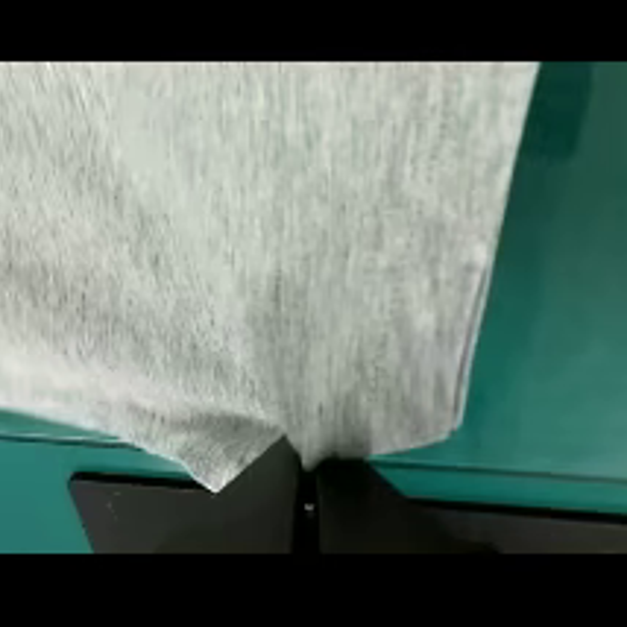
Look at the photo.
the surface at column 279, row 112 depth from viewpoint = 5in
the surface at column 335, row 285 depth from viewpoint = 6in
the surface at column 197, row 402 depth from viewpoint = 6in
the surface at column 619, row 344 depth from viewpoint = 9in
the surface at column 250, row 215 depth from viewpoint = 5in
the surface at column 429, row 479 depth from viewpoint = 10in
